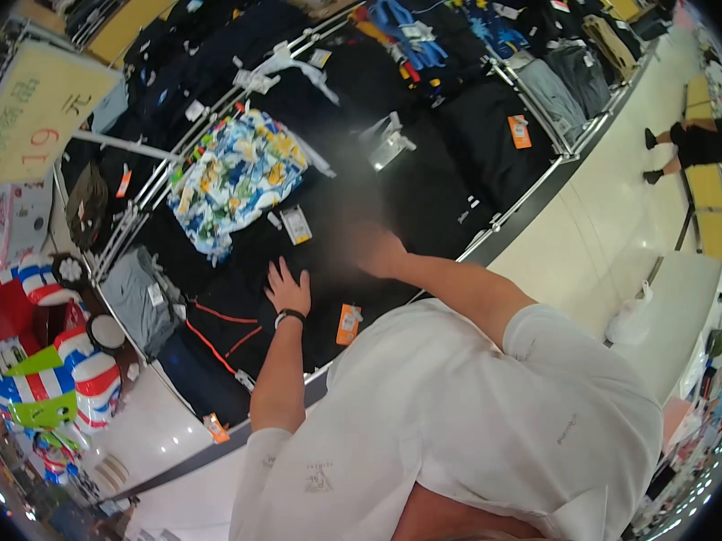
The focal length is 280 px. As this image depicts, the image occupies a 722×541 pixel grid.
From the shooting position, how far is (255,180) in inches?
23.72

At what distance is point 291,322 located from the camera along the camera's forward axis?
56.2cm

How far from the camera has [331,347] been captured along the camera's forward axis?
2.174 ft

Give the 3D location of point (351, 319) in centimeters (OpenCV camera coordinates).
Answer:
(-2.4, 11.9, 67.8)

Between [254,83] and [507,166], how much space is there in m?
0.716

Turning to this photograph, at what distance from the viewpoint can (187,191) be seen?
0.579 m

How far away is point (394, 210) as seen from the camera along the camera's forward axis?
2.259 ft

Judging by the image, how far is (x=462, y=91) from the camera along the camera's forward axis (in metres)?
0.618

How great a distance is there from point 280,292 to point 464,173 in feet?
1.861

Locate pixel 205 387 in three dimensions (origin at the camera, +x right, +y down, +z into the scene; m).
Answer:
(-0.504, 0.386, 0.749)

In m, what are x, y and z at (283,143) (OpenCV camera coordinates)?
(-0.186, -0.308, 0.604)

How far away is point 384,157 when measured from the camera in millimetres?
545

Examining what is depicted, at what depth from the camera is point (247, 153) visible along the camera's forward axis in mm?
548

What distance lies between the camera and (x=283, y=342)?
51.1 centimetres

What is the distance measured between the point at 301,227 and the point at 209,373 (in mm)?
572

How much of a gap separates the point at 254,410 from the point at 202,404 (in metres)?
0.542
